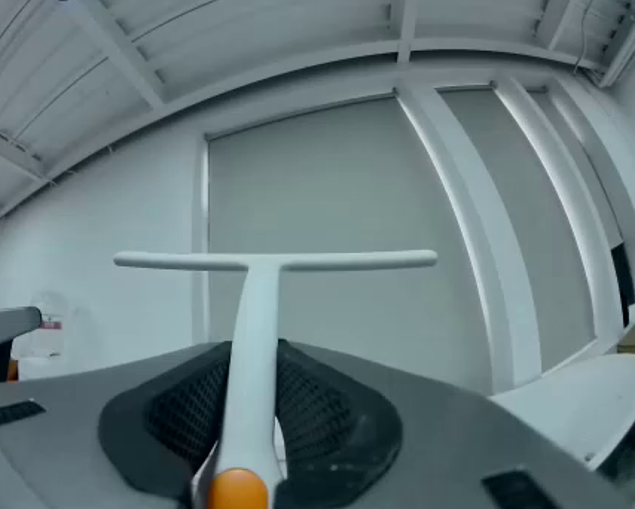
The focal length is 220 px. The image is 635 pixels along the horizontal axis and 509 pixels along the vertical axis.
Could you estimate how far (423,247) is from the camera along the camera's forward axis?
4.127ft

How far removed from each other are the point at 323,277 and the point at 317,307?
0.161 m

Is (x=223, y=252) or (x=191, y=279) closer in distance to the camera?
(x=191, y=279)

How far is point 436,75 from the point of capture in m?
1.442

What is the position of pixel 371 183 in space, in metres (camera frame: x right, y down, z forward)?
(0.339, -0.424, 1.366)

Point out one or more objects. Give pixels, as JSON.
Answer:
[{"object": "blade", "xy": [277, 259]}]

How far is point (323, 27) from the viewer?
117.7cm

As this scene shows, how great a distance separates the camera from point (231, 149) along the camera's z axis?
1.487 meters

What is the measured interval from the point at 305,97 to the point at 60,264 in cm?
251.5

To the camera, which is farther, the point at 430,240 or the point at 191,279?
the point at 430,240

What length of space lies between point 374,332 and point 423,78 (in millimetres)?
1814

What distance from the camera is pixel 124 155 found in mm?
1367

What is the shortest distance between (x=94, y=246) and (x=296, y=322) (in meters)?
1.595

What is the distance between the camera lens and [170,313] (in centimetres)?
103.5

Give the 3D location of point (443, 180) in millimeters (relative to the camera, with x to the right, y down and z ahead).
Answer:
(806, -432, 1341)

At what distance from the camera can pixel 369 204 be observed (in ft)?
4.365

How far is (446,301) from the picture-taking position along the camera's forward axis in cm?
118.5
